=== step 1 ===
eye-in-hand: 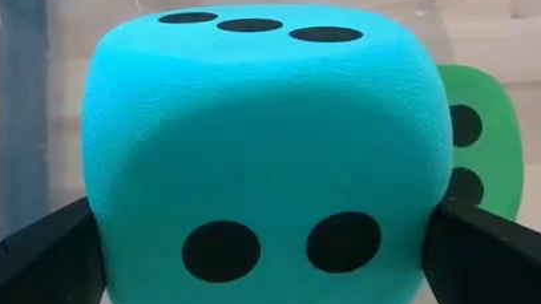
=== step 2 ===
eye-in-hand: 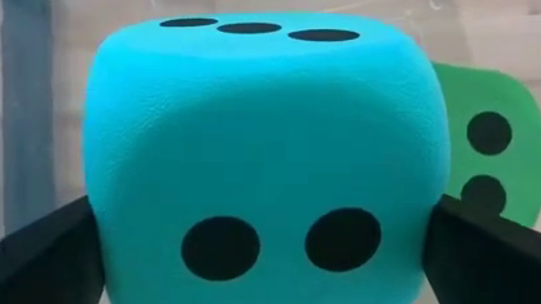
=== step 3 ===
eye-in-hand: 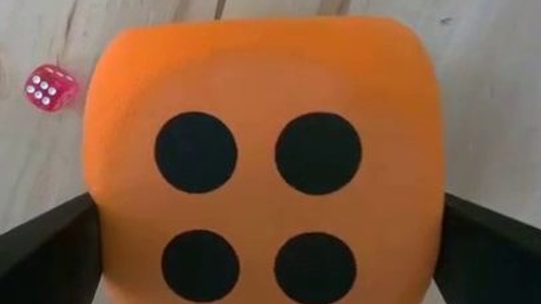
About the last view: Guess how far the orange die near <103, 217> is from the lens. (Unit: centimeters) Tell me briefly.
Estimated at 9.3 cm.
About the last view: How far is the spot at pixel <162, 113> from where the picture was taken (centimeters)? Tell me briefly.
8.7 cm.
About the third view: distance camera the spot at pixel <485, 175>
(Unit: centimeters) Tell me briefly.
It's 17.2 cm away.
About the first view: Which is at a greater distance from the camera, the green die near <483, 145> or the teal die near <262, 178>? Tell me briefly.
It would be the green die.
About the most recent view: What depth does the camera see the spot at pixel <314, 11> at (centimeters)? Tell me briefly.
About 15.6 cm from the camera.
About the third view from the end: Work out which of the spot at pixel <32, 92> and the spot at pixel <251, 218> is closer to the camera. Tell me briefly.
The spot at pixel <251, 218> sits closer.
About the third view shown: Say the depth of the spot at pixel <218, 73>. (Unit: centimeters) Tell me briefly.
The depth is 8.6 cm.
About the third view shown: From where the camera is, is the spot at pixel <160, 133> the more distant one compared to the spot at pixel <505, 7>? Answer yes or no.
No.
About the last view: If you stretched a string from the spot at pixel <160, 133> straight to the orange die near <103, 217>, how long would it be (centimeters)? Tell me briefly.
2.4 cm
